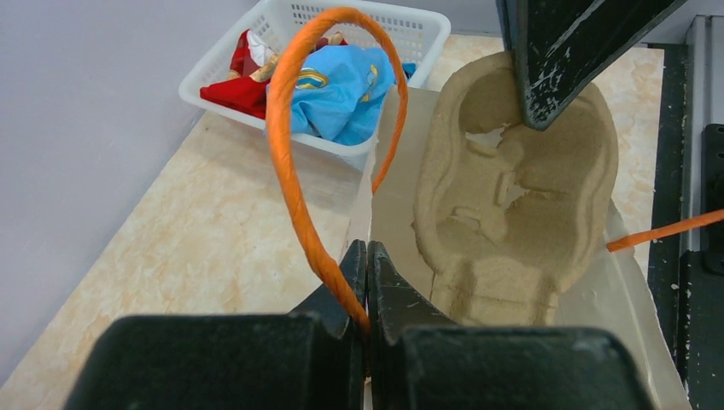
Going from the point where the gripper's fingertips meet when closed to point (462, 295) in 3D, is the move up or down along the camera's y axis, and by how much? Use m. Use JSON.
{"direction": "down", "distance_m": 0.022}

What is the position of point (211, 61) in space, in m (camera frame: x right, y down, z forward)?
(-0.246, -0.225, 0.575)

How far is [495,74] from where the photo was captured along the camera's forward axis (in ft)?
0.51

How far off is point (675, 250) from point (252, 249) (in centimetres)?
51.0

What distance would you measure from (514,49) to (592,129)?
6.0cm

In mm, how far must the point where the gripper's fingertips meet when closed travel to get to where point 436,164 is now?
46

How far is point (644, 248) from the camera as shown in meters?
0.40

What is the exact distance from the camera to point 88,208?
53.6 cm

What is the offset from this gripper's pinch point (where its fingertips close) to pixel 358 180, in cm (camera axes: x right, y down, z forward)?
(-1.4, -5.4, 38.0)

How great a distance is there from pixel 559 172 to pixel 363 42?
0.50 metres

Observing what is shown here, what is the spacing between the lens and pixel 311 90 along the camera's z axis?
44.7 centimetres

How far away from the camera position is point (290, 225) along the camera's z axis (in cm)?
51.5

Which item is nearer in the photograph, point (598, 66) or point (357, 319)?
point (357, 319)

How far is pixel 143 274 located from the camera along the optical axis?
52.6cm

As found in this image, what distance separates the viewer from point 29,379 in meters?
0.48

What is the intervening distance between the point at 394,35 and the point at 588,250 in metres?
0.48

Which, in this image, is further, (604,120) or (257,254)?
(257,254)

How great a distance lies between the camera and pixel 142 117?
0.58 meters

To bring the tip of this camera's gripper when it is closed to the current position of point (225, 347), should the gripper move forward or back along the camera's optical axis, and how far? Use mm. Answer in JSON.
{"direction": "back", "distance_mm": 117}

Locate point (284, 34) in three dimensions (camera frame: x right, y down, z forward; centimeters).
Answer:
(-15.3, -31.3, 67.4)

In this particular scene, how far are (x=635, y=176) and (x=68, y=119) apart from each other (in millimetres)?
733

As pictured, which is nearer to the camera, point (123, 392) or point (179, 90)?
point (123, 392)

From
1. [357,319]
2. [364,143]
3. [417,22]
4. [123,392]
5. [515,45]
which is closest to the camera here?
[123,392]

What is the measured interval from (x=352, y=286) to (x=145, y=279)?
0.53m

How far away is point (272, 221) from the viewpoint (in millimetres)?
525

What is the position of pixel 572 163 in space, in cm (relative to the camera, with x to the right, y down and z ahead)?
(10.3, -2.1, 18.5)

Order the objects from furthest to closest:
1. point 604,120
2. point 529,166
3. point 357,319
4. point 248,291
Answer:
point 248,291, point 529,166, point 604,120, point 357,319
